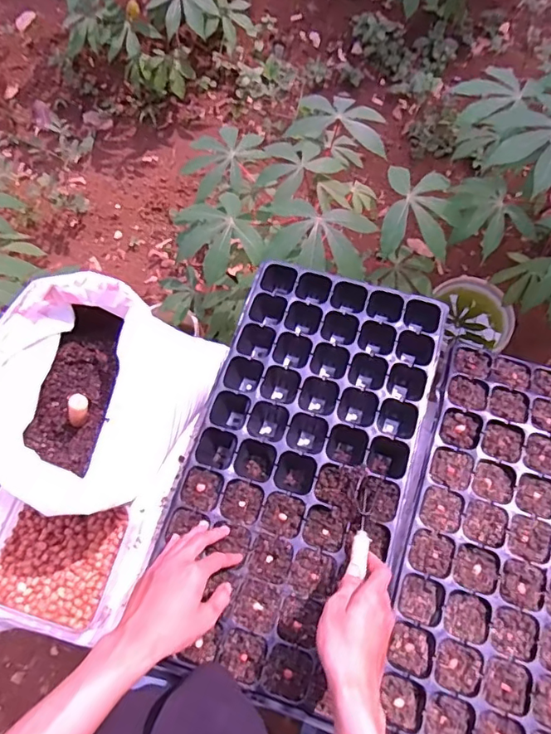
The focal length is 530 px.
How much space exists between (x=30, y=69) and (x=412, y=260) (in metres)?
1.637

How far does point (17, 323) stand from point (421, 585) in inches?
21.29

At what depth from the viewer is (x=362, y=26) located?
168.6cm

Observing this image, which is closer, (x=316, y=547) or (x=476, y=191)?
(x=316, y=547)

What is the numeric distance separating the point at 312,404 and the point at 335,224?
33.7cm

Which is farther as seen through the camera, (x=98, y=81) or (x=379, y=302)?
(x=98, y=81)

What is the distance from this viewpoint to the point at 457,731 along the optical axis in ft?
1.828

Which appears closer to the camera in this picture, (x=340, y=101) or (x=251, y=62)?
(x=340, y=101)

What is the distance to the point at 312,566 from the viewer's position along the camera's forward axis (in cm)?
61.0

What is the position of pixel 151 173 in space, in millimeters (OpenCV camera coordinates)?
(-394, -614, 1661)

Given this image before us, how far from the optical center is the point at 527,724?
553mm

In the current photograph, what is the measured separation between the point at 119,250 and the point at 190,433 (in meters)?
1.046

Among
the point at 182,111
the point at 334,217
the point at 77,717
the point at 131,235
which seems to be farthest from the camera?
the point at 182,111

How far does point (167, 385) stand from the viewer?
22.85 inches

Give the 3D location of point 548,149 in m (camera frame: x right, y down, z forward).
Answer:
(0.454, -0.361, 0.872)

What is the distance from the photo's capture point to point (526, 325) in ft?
4.531

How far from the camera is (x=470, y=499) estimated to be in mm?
634

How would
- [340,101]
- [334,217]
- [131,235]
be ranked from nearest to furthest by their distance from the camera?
[334,217], [340,101], [131,235]

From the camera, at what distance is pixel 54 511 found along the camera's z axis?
0.511 m

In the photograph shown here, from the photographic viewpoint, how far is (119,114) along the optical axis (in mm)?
1795

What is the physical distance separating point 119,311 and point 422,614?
1.586ft

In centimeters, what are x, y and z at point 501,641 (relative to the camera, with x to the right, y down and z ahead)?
(24.8, 30.2, 58.2)

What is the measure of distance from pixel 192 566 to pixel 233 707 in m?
0.134
